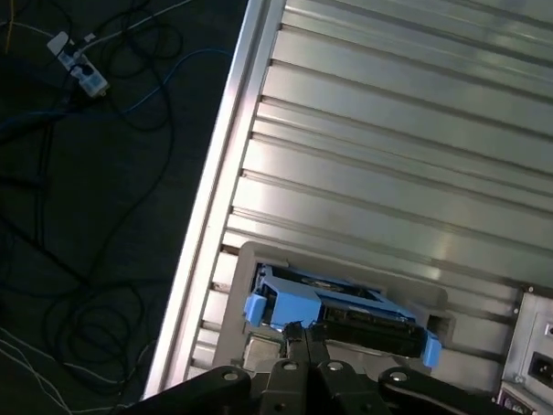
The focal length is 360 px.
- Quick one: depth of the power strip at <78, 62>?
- 115 cm.
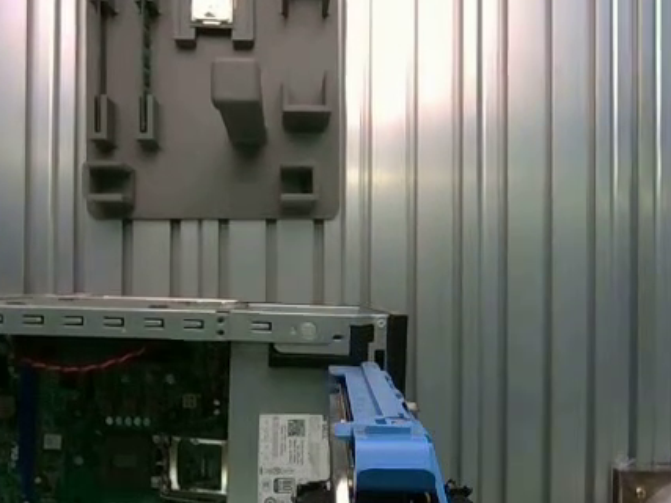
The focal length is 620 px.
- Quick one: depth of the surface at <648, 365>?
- 54 cm.
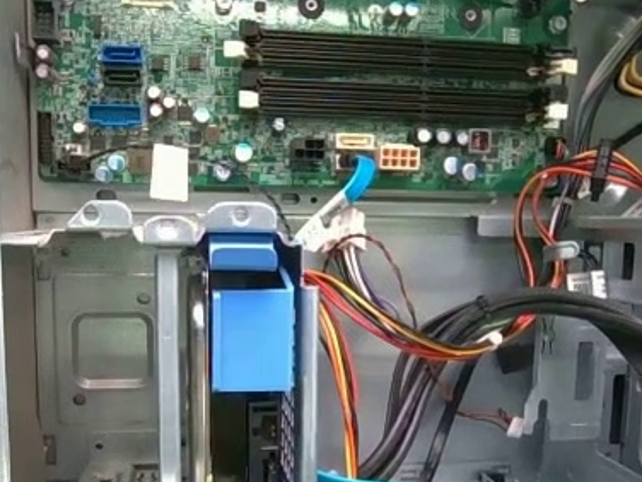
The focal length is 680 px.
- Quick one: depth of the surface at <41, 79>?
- 29 cm.
